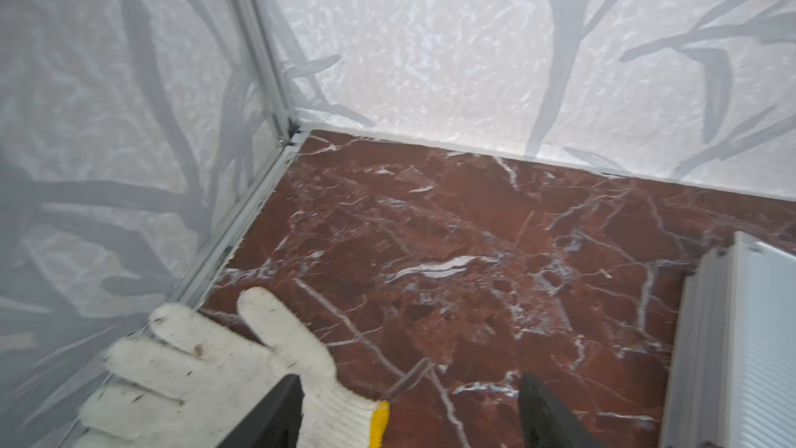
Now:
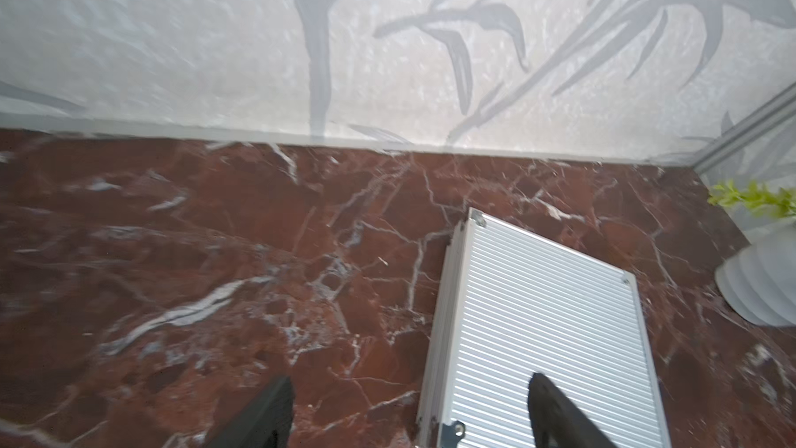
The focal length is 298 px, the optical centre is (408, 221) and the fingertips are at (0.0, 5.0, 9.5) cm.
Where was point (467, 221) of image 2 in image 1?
[734, 245]
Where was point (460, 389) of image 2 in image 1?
[753, 423]
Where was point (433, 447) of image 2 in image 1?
out of view
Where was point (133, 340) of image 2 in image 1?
[399, 277]
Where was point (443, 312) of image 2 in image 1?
[697, 341]
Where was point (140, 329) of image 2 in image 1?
[404, 271]
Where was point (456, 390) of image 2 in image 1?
[746, 422]
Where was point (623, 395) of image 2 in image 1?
out of view
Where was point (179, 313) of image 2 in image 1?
[429, 267]
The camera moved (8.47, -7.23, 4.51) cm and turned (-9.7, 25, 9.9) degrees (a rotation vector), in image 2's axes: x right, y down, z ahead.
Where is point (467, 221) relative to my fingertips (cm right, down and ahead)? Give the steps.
Match in image 1: (734, 245)
Lens distortion: small
Without the rotation = (734, 245) rotated by (9.7, -25, -9.9) degrees = (530, 162)
Parallax in x = 530 - 467 = 63 px
Pixels from centre = 530 - 408 = 122 px
Depth = (focal length * move right - pixels from centre * move ahead) / parallax = (298 * 8.47 - 122 * 4.51) / 63 = (2524.06 - 550.22) / 63 = 1973.84 / 63 = 31.3 cm
Right of the camera = (x - centre x) * depth / focal length = (467 - 408) * 31.3 / 298 = 6.2 cm
Down from the camera = (y - centre y) * depth / focal length = (221 - 221) * 31.3 / 298 = 0.0 cm
Offset = (right, down, depth) - fingertips = (6.2, 0.0, 31.3) - (0.0, 5.0, 9.5) = (6.2, -5.0, 21.8) cm
Between the fingers? no
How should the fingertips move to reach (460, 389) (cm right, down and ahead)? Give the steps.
Match in image 1: (753, 423)
Lens distortion: small
Without the rotation = (753, 423) rotated by (9.7, -25, -9.9) degrees = (545, 281)
Parallax in y = 281 - 389 = -108 px
Pixels from centre = 281 - 221 = 60 px
Depth = (focal length * move down - pixels from centre * move ahead) / parallax = (298 * (-7.23) - 60 * 4.51) / (-108) = (-2154.54 - 270.6) / (-108) = -2425.14 / (-108) = 22.5 cm
Right of the camera ~ 4.0 cm
Down from the camera ~ 11.9 cm
Offset = (right, down, depth) - fingertips = (4.0, 11.9, 22.5) - (0.0, 5.0, 9.5) = (4.0, 6.9, 13.0) cm
Between the fingers? no
